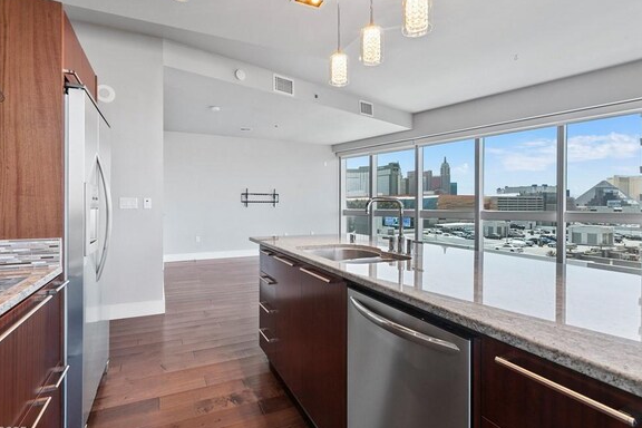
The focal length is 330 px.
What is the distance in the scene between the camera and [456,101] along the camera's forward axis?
213 inches

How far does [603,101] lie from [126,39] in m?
5.38

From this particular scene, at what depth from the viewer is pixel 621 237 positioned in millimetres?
3977

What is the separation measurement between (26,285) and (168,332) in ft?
6.93

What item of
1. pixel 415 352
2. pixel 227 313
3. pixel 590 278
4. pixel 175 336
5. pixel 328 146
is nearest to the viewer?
pixel 415 352

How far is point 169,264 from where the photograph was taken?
247 inches

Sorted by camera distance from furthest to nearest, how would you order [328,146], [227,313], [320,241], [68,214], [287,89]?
1. [328,146]
2. [287,89]
3. [227,313]
4. [320,241]
5. [68,214]

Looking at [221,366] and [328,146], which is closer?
[221,366]

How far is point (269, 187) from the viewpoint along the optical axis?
7685mm

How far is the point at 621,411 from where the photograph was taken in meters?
0.57

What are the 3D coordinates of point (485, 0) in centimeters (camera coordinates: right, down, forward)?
(126, -164, 249)

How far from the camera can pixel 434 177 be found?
6.28 metres

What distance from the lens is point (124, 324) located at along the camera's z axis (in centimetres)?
322

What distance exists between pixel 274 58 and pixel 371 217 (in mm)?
4770

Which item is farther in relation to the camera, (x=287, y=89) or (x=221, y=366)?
(x=287, y=89)

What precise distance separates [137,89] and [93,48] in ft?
1.65

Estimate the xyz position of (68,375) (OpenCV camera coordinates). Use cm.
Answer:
(-117, 75, 155)

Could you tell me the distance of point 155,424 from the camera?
1.82 m

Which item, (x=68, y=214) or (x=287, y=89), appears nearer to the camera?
(x=68, y=214)

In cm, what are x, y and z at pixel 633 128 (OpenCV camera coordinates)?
(370, -101, 387)

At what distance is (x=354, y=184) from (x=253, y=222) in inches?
109

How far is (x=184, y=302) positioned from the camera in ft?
13.0

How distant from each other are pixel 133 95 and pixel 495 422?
3796 mm
